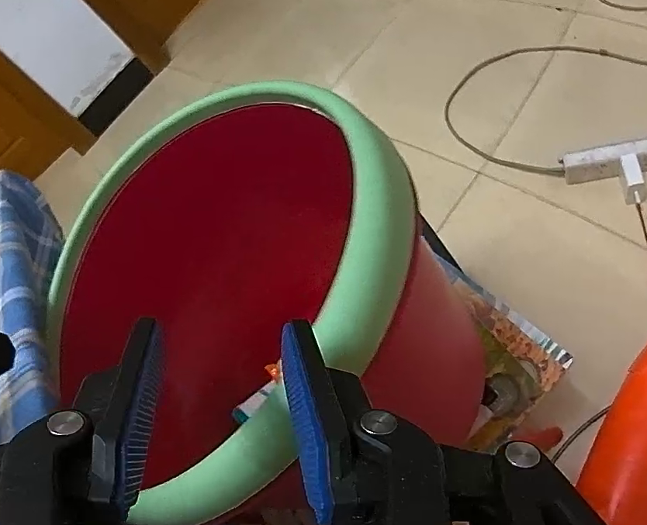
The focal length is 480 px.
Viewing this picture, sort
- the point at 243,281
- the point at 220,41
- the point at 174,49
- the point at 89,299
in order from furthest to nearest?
the point at 174,49
the point at 220,41
the point at 243,281
the point at 89,299

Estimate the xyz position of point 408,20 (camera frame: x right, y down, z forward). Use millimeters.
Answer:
(252, -629, 1153)

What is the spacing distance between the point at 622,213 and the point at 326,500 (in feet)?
2.45

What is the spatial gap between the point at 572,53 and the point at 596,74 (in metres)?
0.09

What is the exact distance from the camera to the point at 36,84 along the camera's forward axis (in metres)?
1.49

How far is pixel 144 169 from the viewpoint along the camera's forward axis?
1.004ft

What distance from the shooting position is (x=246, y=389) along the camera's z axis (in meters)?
0.41

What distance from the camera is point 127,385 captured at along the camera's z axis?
0.288 feet

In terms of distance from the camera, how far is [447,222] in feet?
2.65

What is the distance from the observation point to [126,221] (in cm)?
31.6

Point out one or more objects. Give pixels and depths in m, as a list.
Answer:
- power strip (616, 159): 0.644 m

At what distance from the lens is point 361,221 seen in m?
0.16

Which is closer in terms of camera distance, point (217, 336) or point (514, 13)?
point (217, 336)

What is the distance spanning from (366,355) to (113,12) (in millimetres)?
1914

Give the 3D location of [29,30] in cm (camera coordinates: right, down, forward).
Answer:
(-105.9, -85.3, 137.3)

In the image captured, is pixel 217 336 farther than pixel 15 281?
Yes

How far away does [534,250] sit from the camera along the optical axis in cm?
69.9

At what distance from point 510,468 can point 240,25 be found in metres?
1.84
